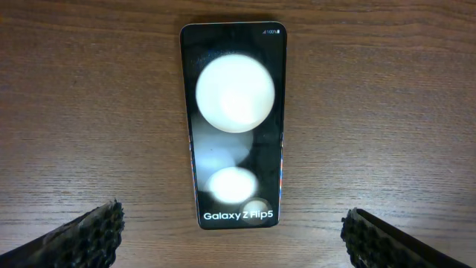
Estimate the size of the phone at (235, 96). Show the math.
Real size ≈ 16.3 cm
Edge pixels: (233, 23), (239, 227)
Size in pixels = √((239 - 233)² + (227 - 23)²) = 204 px
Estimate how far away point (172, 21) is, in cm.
16.3
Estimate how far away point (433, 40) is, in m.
0.17
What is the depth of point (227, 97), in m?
0.17
